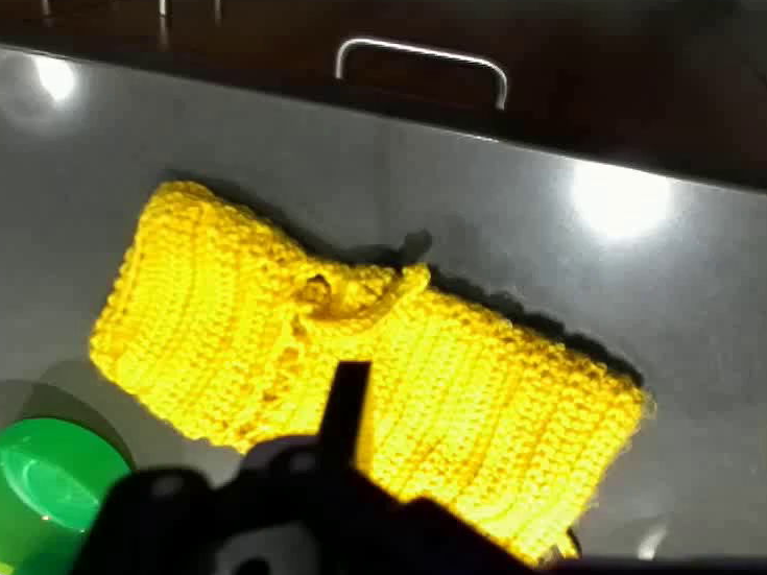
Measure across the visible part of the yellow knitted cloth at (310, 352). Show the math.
Actual span ≈ 27.3 cm
Opposite edges: (117, 281), (610, 463)
Span in pixels = √((610 − 117)² + (463 − 281)²) = 526 px
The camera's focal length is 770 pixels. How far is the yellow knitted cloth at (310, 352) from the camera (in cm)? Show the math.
Depth = focal length × actual span / span in pixels = 770 × 27.3 / 526 = 40.0 cm
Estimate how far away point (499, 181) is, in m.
0.358
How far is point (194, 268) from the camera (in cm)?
38.5
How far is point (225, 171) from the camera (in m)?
0.379
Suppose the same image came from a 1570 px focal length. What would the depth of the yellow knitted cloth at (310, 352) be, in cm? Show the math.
Depth = focal length × actual span / span in pixels = 1570 × 27.3 / 526 = 81.5 cm
